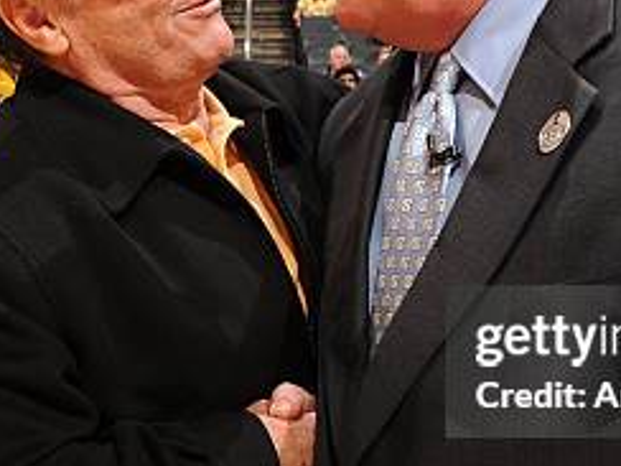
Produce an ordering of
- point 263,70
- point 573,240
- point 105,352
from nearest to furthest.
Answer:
point 573,240
point 105,352
point 263,70

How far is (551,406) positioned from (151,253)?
1.63 ft

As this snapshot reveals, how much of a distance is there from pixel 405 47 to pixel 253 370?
0.43 meters

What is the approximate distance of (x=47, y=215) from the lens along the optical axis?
1.31 meters

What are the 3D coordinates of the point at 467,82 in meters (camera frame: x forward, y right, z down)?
(1.23, 0.16, -0.16)

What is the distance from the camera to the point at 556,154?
42.9 inches

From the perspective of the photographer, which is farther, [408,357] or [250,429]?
[250,429]

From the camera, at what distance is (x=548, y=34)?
1152 millimetres

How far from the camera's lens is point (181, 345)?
1.36 meters

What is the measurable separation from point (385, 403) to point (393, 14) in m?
0.40

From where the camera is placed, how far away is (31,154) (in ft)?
4.52

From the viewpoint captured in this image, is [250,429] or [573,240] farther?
[250,429]

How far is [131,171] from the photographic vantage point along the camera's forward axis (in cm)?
137

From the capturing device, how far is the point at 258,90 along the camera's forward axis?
66.8 inches

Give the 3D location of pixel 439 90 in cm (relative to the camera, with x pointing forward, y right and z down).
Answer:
(124, 14, -15)

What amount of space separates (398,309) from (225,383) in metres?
0.32

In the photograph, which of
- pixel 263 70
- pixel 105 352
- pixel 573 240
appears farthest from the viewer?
pixel 263 70

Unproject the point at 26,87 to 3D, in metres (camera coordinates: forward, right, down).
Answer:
(1.50, -0.36, -0.19)

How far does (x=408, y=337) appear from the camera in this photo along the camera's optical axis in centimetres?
113

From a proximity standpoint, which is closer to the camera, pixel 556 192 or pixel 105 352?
pixel 556 192

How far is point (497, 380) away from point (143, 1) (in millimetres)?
668

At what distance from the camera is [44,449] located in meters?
1.24

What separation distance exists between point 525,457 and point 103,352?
0.48 metres
